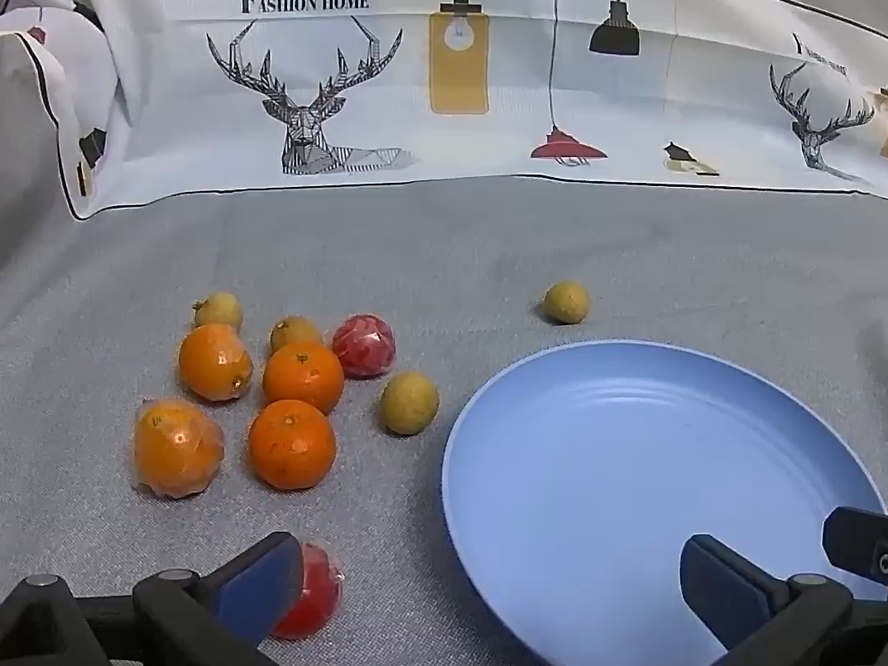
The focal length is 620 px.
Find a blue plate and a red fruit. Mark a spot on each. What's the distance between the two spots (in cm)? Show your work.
Blue plate: at (588, 457), depth ~ 27.6 cm
Red fruit: at (363, 345), depth ~ 29.7 cm
Offset in the image plane ~ 11.9 cm
Depth offset = 29.7 - 27.6 = 2.1 cm
Straight-line distance = sqrt(offset in the image plane**2 + depth offset**2) = sqrt(11.9**2 + 2.1**2) = 12.1 cm
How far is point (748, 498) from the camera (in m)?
0.267
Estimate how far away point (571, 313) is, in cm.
36.3
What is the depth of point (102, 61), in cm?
41.4
